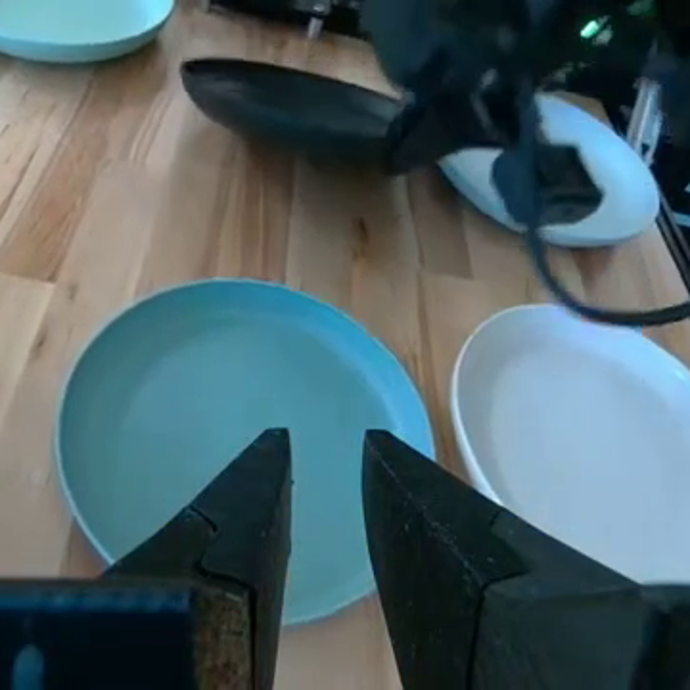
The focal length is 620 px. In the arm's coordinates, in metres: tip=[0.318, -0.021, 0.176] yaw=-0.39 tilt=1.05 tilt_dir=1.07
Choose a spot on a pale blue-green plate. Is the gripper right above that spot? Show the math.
Pale blue-green plate: pixel (234, 414)
Going straight down, the gripper lands at: (214, 683)
Offset right in the picture ≈ 0.002 m
Offset up in the picture ≈ 0.127 m
Picture right, in the arm's axes = (cos(yaw), sin(yaw)) = (cos(-0.39), sin(-0.39)) = (0.925, -0.380)
Picture up, in the arm's axes = (-sin(yaw), cos(yaw)) = (0.380, 0.925)
Move = offset right × picture right + offset up × picture up = 0.002 × (0.925, -0.380) + 0.127 × (0.380, 0.925) = (0.050, 0.117) m
Goal = tip + move = (0.318, -0.021) + (0.050, 0.117) = (0.368, 0.096) m
Distance to move = √(0.050² + 0.117²) = 0.127 m
Lined up (within 0.02 m)? 0.127 ≥ 0.02, so no
